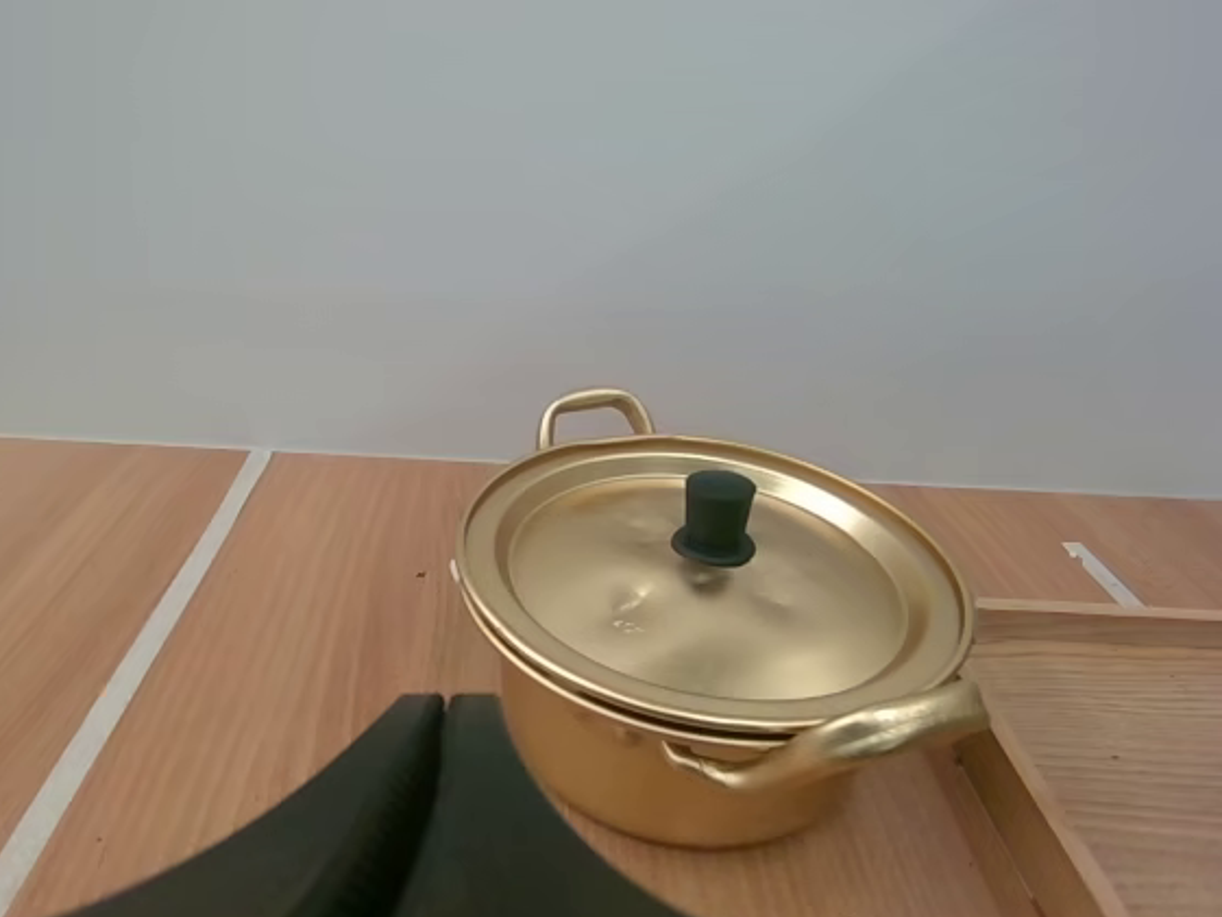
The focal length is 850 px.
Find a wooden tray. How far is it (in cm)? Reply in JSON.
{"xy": [1098, 767], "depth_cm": 29.9}
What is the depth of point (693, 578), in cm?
26.8
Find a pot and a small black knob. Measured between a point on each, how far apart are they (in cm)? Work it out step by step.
Pot: at (722, 626), depth ≈ 25.2 cm
Small black knob: at (711, 539), depth ≈ 27.5 cm
Offset across the image ≈ 2.5 cm
Depth offset = 27.5 - 25.2 = 2.3 cm
Total distance = √(offset across the image² + depth offset²) = √(2.5² + 2.3²) = 3.4 cm
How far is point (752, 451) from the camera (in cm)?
35.1
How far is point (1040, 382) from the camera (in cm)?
46.7
